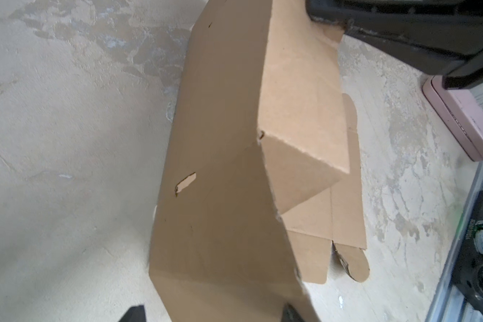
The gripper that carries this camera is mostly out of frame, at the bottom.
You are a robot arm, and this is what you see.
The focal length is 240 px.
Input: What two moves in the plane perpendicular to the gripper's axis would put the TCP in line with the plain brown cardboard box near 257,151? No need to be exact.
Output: right by 0.02 m; up by 0.05 m
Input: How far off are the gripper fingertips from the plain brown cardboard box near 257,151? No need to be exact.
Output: 0.07 m
